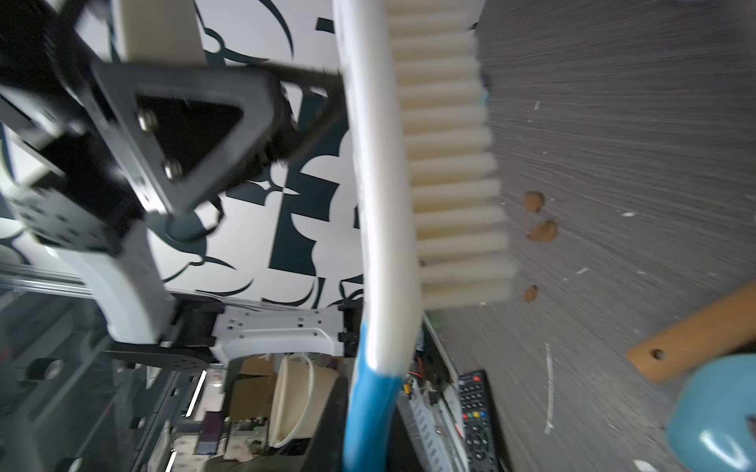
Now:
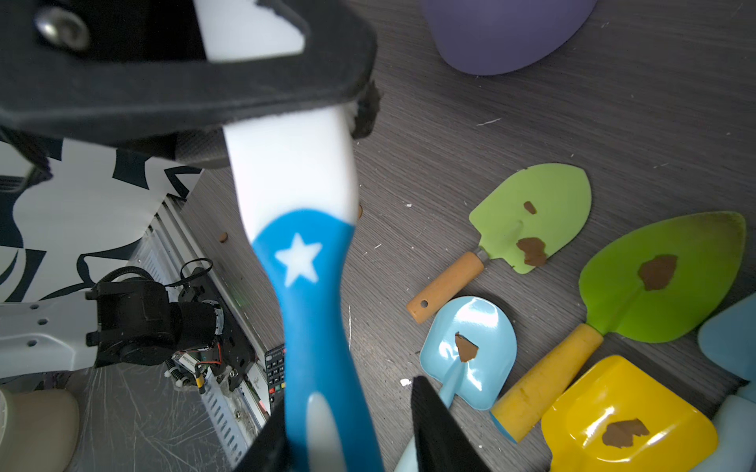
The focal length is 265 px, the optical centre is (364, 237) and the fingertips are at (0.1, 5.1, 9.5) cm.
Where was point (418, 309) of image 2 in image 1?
[647, 360]
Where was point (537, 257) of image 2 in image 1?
out of view
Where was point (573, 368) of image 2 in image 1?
out of view
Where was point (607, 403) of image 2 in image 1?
out of view
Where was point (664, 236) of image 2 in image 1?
out of view
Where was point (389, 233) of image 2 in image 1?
[599, 254]
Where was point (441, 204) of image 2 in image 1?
[693, 206]
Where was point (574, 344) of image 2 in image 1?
out of view
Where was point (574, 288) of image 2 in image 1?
out of view
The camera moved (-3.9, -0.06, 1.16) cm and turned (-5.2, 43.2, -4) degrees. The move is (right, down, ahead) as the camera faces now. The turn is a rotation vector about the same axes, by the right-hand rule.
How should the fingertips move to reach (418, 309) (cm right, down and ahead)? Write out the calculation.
In image 1: (647, 360)
Lens distortion: small
Without the rotation = (647, 360) rotated by (5.2, -43.2, 4) degrees = (373, 306)
Disparity in x = 373 − 418 = -45 px
Pixels from centre = 373 − 364 = 9 px
Depth = (focal length × move right − pixels from centre × move ahead) ÷ disparity = (265 × (-3.9) − 9 × 1.16) ÷ (-45) = (-1033.5 − 10.44) ÷ (-45) = -1043.94 ÷ (-45) = 23.2 cm
Right of the camera ≈ 4.8 cm
Down from the camera ≈ 5.8 cm
Offset = (right, down, depth) − fingertips = (4.8, 5.8, 23.2) − (0.1, 5.1, 9.5) = (4.7, 0.7, 13.7) cm
Between the fingers? no
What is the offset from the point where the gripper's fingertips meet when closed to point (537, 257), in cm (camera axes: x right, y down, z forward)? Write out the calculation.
In image 1: out of view, so can't triangulate
Depth ≈ 23.0 cm
Right of the camera ≈ 15.1 cm
Down from the camera ≈ 1.6 cm
Offset = (right, down, depth) − fingertips = (15.1, 1.6, 23.0) − (0.1, 5.1, 9.5) = (15.0, -3.5, 13.5) cm
Between the fingers? no
